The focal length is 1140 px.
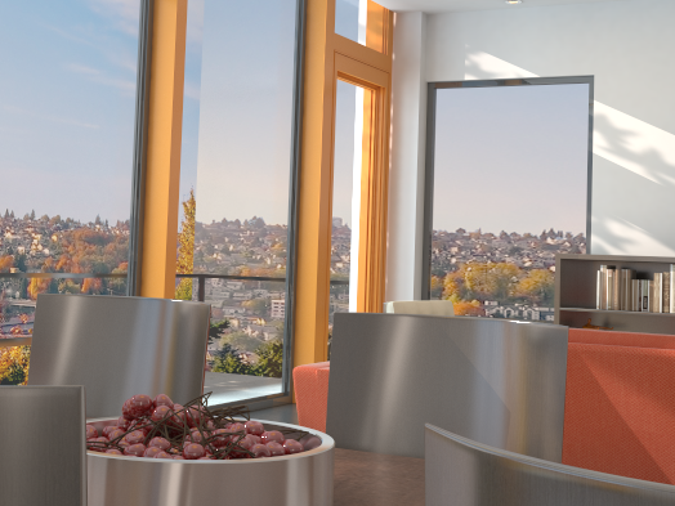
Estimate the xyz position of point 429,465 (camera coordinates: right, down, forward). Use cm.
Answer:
(6, 14, 78)

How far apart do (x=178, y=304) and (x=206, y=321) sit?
0.18m

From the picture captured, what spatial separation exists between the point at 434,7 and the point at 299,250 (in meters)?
2.42

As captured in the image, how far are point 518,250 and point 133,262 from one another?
12.3 ft

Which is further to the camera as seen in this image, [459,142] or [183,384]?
[459,142]

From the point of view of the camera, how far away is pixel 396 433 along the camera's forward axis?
90.9 inches

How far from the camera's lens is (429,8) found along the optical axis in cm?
932

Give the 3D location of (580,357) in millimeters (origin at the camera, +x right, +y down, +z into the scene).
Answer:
(852, 364, 4087)

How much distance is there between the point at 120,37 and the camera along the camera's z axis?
21.2ft

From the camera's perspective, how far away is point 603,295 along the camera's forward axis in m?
8.28

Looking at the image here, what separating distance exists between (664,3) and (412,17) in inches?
79.2

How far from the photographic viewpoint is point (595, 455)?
13.6 feet

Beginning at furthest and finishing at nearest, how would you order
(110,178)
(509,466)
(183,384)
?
1. (110,178)
2. (183,384)
3. (509,466)

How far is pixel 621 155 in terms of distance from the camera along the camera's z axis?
8859 mm

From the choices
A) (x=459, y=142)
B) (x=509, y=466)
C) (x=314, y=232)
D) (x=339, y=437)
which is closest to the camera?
(x=509, y=466)

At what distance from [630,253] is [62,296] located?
22.3ft

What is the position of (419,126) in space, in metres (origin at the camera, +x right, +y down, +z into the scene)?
(0.68, -1.05, 9.47)

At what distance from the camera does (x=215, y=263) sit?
7.47m

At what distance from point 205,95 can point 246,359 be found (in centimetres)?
185

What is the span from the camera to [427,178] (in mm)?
9598

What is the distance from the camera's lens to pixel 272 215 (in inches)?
320

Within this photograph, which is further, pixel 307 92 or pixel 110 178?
pixel 307 92

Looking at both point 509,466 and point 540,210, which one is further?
point 540,210
